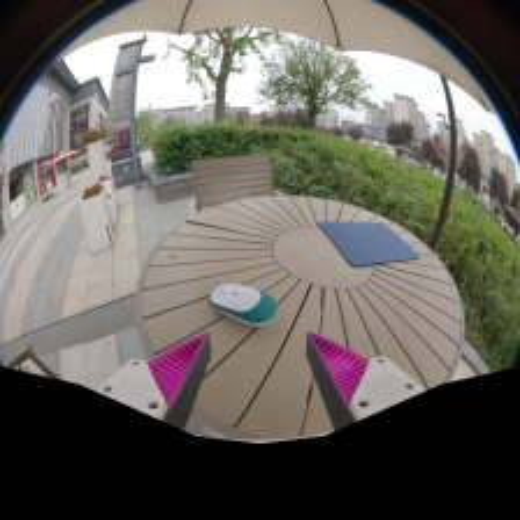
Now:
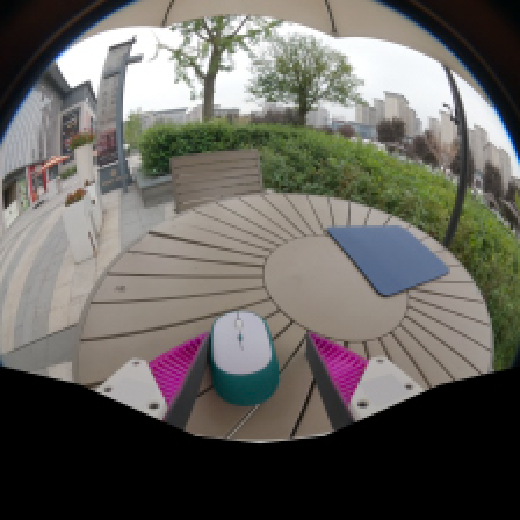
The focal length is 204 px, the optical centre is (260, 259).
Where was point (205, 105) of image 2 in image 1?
[217, 105]
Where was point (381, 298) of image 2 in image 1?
[352, 267]
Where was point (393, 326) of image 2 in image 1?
[358, 283]
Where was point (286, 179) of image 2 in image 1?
[294, 181]
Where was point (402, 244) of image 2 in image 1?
[379, 236]
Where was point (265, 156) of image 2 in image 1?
[275, 158]
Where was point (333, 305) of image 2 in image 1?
[316, 268]
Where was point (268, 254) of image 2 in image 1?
[275, 237]
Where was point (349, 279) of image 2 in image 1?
[330, 255]
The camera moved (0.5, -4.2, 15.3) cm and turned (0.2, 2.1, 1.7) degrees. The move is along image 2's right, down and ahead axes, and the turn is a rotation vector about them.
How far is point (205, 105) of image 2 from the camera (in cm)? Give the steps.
Same point in image 1: (217, 105)
Lens distortion: too large to triangulate
Depth ≈ 351.0 cm
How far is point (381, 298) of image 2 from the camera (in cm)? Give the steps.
Same point in image 1: (352, 267)
Lens distortion: too large to triangulate
Depth ≈ 24.8 cm
